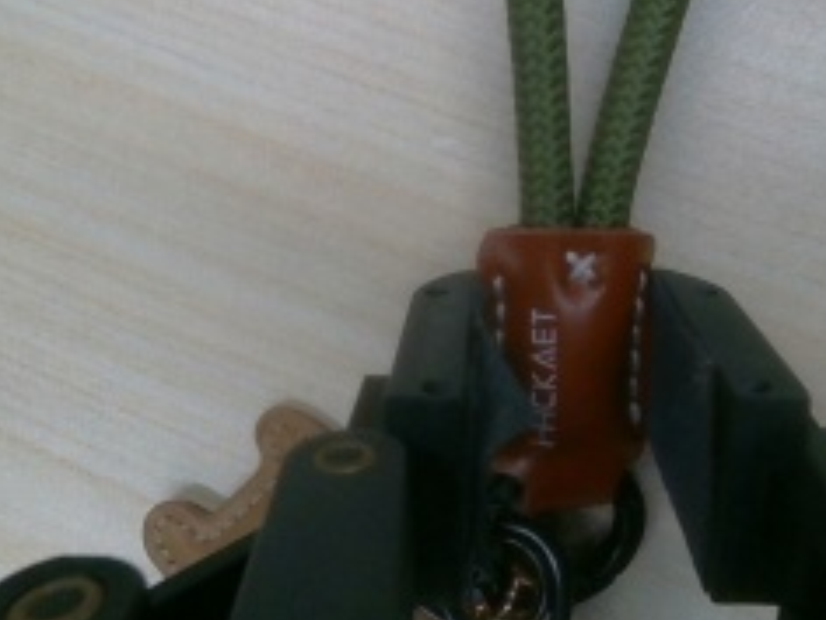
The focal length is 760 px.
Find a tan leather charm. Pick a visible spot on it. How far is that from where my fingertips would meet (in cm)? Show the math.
Where the fingertips would meet: pixel (555, 338), depth ≈ 11.2 cm
Tan leather charm: pixel (561, 271), depth ≈ 9.3 cm
Forward = object depth - fingertip depth = 9.3 - 11.2 = -1.9 cm
Right of the fingertips ≈ -0.1 cm
Down from the fingertips ≈ -1.0 cm
Straight-line distance = √(forward² + right² + down²) = √((-1.9)² + (-0.1)² + (-1.0)²) = 2.1 cm
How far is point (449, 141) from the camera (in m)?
0.118
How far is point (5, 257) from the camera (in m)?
0.125
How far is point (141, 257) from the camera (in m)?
0.123
